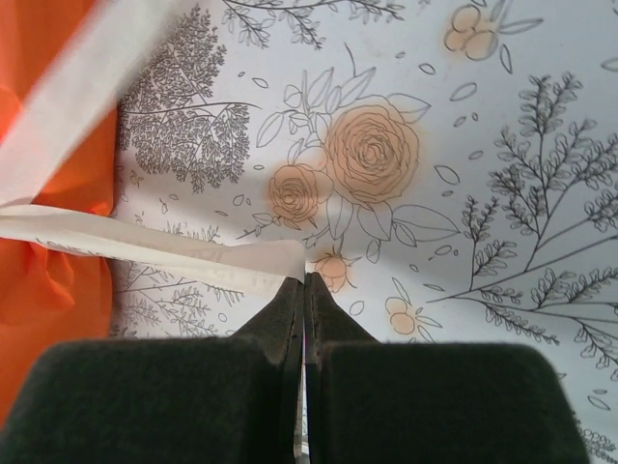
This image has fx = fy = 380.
Q1. Depth-wise, which is further back, the spot at x=103, y=68 or the ribbon at x=174, y=246?
A1. the spot at x=103, y=68

Q2. What's the distance from my viewpoint to the spot at x=285, y=194, in inches?
A2. 6.9 in

Q3. Please compute the straight-line distance between the paper at x=193, y=254 and the ribbon at x=174, y=246. Report lengths in inches.
A3. 0.4 in

Q4. From the camera, how far is the paper at x=193, y=254, in inches?
A4. 6.7 in

Q5. Depth comparison between the spot at x=179, y=217 and the spot at x=584, y=229: which is farther?
A5. the spot at x=179, y=217

Q6. How far does the camera sit from the spot at x=203, y=134, in inches?
A6. 7.6 in

Q7. Quick check: how far is the spot at x=586, y=337 from the spot at x=551, y=19, in inches?
A7. 4.0 in

